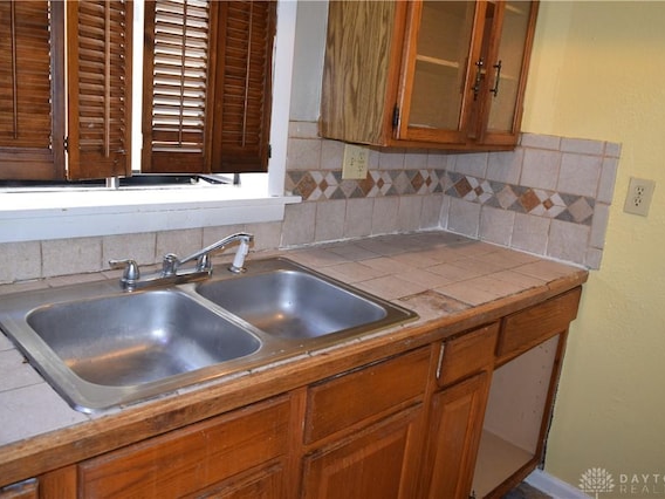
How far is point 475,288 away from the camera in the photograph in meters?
1.65

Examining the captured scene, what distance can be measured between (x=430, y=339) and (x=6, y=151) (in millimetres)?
1051

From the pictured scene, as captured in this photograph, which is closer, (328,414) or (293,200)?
(328,414)

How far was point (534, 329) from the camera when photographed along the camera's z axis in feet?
5.88

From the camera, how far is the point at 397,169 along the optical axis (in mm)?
2167

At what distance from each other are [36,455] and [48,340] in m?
0.51

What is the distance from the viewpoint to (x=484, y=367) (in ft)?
5.38

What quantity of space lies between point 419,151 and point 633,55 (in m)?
0.77

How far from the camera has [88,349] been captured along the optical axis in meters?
1.32

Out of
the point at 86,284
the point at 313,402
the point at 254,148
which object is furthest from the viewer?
the point at 254,148

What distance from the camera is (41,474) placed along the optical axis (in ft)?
2.68

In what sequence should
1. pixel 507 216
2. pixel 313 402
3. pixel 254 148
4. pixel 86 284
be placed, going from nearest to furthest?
pixel 313 402 < pixel 86 284 < pixel 254 148 < pixel 507 216

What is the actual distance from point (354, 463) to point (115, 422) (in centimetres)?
62

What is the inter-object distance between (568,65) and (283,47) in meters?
0.99

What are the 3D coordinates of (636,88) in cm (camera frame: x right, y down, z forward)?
(97, -51, 185)

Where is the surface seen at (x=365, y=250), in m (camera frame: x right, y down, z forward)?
(0.11, 0.00, 1.96)

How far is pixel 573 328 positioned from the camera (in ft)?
6.75

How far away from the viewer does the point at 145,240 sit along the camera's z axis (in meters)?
1.55

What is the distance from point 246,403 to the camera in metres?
1.03

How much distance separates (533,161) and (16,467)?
6.12ft

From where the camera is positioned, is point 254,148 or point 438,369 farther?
point 254,148

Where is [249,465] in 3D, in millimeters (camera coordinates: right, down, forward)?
(-154, 404, 1086)

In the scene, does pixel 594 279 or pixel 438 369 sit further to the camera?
pixel 594 279
